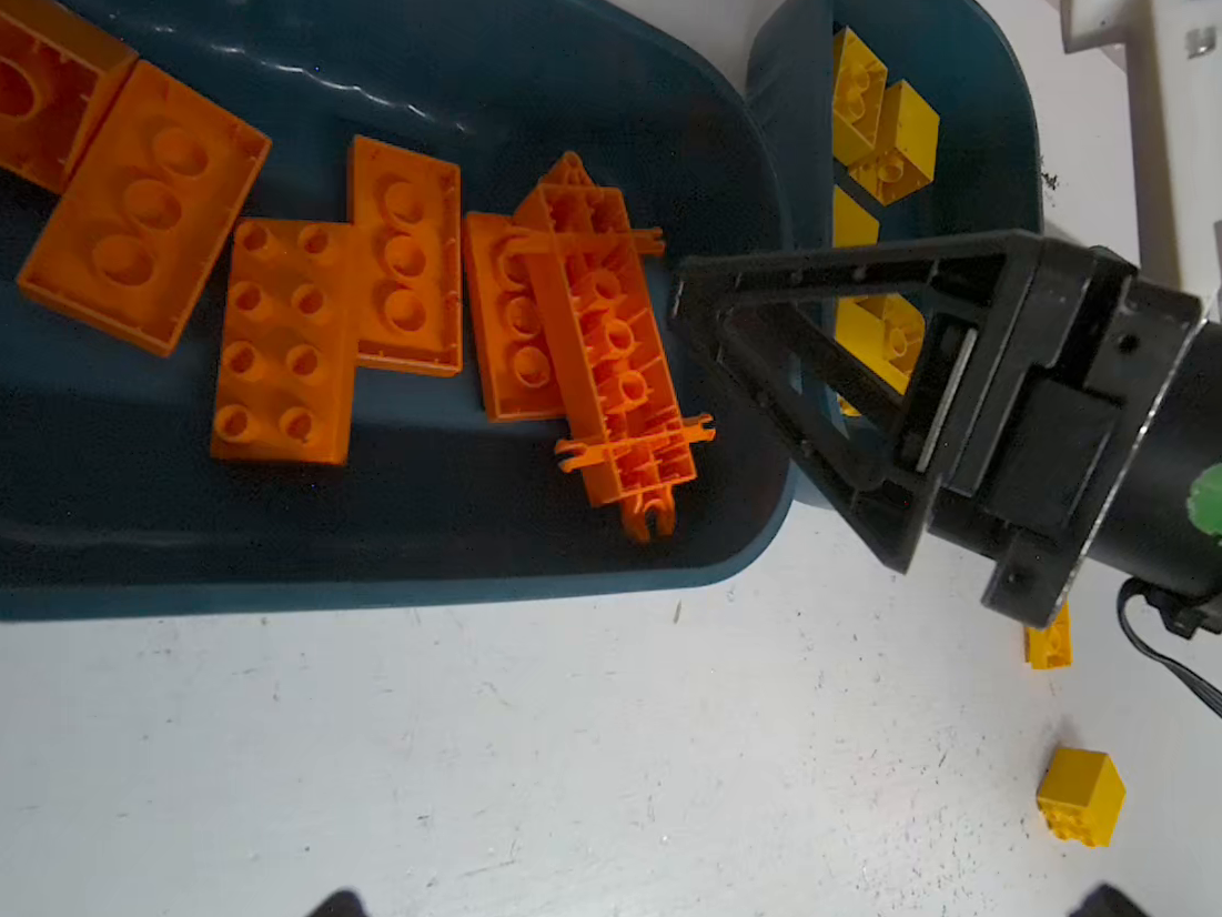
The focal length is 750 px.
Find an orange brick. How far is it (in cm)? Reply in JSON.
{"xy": [129, 245], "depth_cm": 18.5}
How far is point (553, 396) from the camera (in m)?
0.256
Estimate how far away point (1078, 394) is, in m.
0.138
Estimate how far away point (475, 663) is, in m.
0.246
